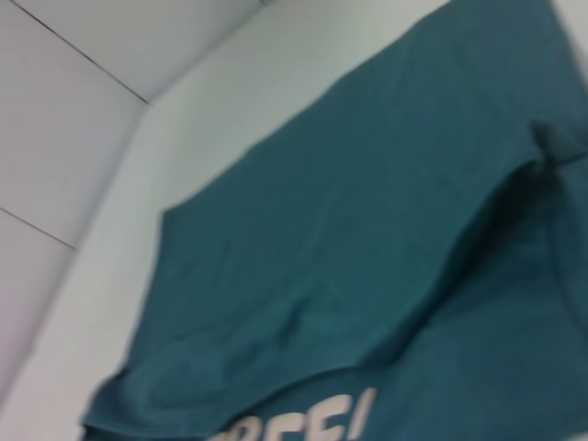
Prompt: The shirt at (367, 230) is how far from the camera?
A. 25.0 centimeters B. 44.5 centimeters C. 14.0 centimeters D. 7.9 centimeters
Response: B.

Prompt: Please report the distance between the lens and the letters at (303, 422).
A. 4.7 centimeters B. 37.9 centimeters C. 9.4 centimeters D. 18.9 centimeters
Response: B.

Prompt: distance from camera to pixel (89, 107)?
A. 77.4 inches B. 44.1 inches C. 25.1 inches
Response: B.

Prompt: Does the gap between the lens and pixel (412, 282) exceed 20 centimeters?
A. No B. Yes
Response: B.

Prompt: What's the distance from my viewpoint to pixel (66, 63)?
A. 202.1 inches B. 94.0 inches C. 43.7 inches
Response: C.

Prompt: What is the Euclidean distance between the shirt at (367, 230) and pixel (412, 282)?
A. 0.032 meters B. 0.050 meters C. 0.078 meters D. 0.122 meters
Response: C.

